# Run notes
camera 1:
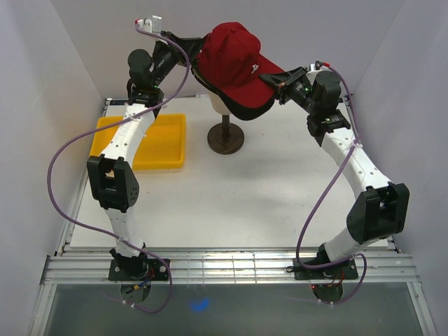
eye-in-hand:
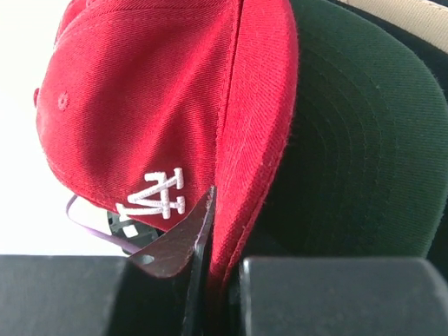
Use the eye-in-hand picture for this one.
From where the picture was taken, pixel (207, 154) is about 14.9 cm away.
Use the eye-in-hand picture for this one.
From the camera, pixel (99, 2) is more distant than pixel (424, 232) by 3.6 cm.
